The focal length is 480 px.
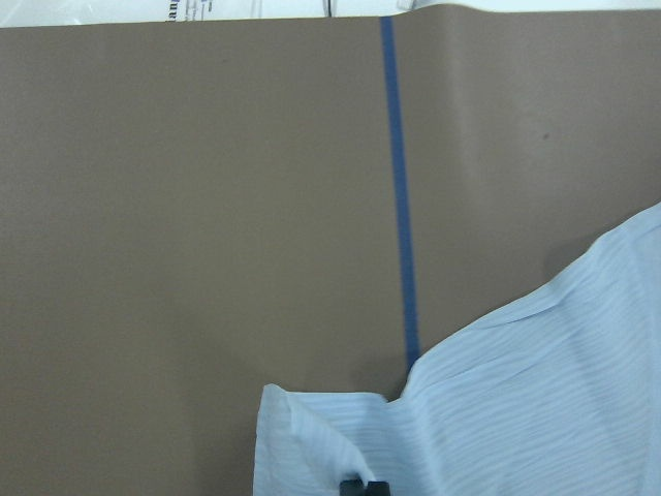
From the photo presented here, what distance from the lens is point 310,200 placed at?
0.36 m

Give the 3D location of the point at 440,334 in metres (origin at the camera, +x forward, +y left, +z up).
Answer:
(0.341, -0.078, -0.059)

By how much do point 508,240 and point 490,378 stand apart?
10.3cm

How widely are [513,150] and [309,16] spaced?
28.5cm

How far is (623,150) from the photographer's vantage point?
386mm

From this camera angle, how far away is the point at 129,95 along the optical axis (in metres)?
0.38

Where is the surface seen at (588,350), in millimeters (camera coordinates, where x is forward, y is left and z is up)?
(342, -183, -71)

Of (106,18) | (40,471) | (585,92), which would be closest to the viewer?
(40,471)

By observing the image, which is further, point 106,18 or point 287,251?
point 106,18

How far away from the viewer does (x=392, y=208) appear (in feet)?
1.19

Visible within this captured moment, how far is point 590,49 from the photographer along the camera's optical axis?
409 mm

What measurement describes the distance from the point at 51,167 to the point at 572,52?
1.416 feet

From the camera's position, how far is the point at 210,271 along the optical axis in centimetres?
34.5

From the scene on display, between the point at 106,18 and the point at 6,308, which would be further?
the point at 106,18

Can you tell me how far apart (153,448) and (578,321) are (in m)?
0.31

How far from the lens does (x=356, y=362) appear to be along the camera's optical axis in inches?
13.13

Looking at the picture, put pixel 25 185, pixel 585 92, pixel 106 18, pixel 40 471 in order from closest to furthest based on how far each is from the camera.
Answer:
pixel 40 471
pixel 25 185
pixel 585 92
pixel 106 18

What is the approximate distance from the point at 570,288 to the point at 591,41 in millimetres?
221

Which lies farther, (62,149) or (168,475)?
(62,149)

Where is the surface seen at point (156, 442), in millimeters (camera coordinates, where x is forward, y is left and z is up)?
(314, 114, -126)

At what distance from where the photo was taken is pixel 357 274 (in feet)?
1.15

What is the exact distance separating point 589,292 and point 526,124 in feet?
0.46

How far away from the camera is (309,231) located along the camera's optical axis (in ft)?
1.17
